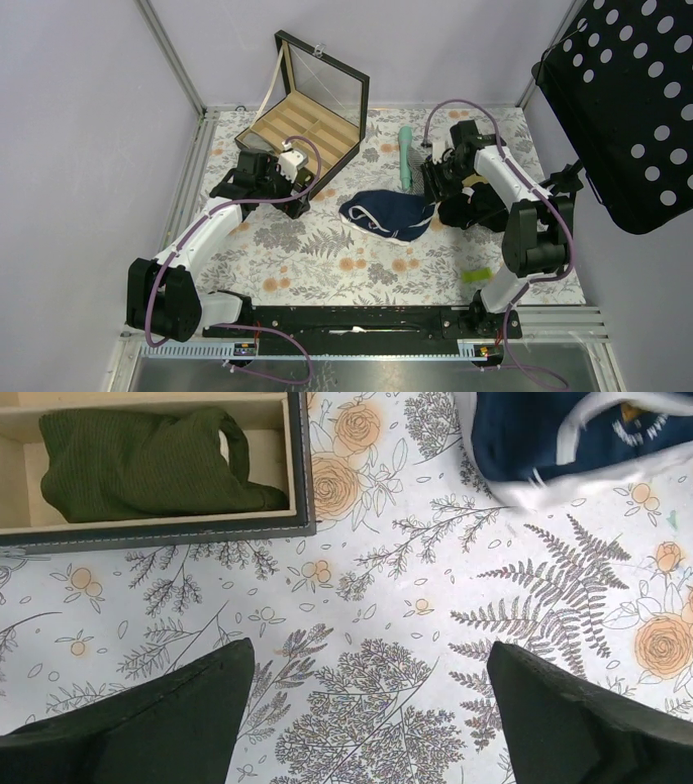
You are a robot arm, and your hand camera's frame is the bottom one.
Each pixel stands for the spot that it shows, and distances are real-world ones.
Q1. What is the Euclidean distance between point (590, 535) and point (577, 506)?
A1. 20 mm

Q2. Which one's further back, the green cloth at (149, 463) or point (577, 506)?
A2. point (577, 506)

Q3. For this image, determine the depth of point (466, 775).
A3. 266 mm

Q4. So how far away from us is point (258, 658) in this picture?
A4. 269 mm

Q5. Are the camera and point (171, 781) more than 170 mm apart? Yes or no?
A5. no

